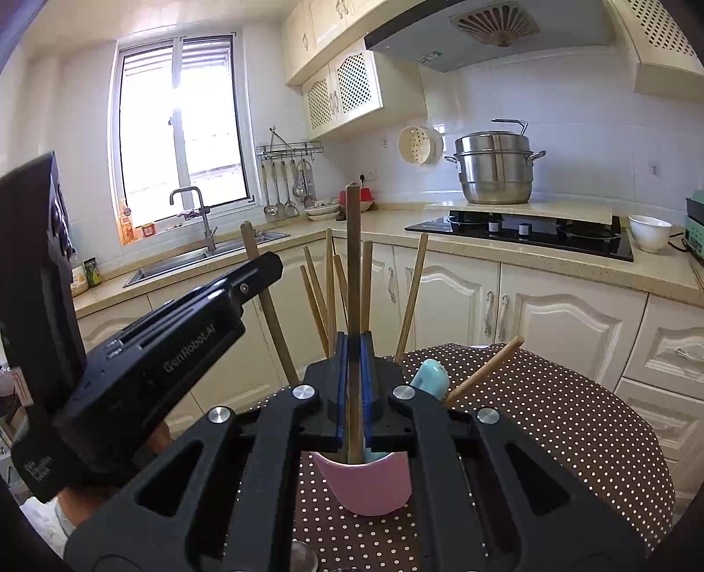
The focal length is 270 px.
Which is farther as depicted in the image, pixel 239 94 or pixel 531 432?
pixel 239 94

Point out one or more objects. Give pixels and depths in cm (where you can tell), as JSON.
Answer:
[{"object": "pink cup", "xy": [370, 484], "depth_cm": 14.6}, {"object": "brown polka-dot cloth", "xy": [550, 418], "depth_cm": 21.9}, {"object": "rounded teal handle", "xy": [429, 374], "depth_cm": 12.6}, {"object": "darker round wooden stick", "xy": [353, 247]}, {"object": "pale countertop", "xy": [506, 251], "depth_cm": 58.1}]

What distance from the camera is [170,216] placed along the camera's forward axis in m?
1.321

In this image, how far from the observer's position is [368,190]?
5.543 ft

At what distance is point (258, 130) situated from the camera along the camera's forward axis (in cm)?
144.7

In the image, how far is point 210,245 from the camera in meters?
1.293

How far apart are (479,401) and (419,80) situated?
1.451 m

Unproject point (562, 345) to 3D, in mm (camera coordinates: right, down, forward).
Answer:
(508, 178, 498)

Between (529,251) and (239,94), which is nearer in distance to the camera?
(529,251)

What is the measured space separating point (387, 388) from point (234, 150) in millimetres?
1813

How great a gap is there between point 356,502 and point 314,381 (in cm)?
16.9

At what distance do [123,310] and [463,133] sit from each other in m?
1.650

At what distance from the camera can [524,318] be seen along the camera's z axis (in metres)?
0.584

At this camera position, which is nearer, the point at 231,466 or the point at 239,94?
the point at 231,466

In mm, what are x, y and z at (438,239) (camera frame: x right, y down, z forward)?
(248, -95, 767)

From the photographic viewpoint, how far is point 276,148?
60.34 inches

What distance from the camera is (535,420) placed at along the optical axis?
0.225 metres

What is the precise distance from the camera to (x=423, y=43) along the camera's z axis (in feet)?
2.439
